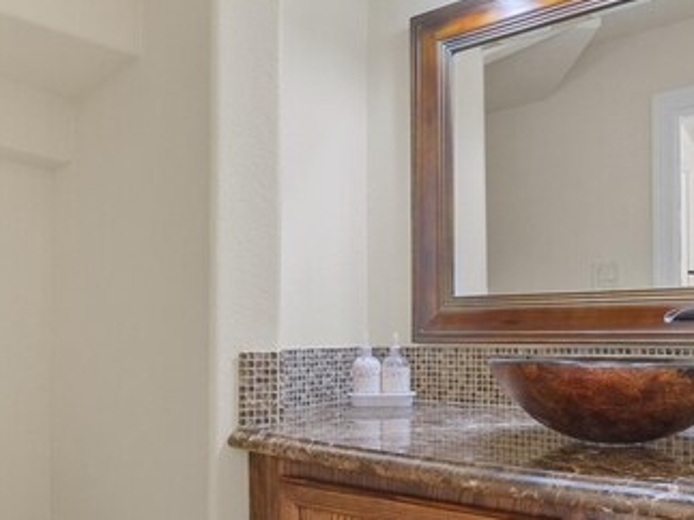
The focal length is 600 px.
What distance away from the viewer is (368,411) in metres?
1.41

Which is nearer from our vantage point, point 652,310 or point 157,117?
point 652,310

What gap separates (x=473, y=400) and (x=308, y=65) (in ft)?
3.08

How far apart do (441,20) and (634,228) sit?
0.75 meters

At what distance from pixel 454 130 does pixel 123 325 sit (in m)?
1.02

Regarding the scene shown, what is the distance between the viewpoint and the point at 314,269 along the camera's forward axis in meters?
1.53

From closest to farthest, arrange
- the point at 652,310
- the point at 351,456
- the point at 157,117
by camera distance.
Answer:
the point at 351,456 → the point at 652,310 → the point at 157,117

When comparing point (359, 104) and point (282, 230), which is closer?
point (282, 230)

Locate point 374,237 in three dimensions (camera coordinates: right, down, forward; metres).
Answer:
(0.08, -0.06, 1.71)

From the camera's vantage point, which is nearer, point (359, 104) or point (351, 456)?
point (351, 456)

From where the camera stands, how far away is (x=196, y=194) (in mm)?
1377

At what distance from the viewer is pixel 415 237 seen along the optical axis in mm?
1643

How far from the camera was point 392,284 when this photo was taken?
1.67 m

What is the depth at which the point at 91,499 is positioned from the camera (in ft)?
5.61

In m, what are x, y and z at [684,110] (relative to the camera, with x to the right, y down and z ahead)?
(0.75, -0.32, 1.35)

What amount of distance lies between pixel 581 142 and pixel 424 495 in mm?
972

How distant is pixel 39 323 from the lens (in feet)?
6.43

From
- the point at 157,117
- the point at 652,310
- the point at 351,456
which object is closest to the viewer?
the point at 351,456

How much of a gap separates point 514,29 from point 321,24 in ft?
1.60

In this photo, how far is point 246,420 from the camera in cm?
127

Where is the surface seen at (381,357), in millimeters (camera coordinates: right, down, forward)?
(96, 271, 1619)

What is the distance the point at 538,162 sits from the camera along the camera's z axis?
1.55 meters

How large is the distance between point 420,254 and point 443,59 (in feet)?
1.71
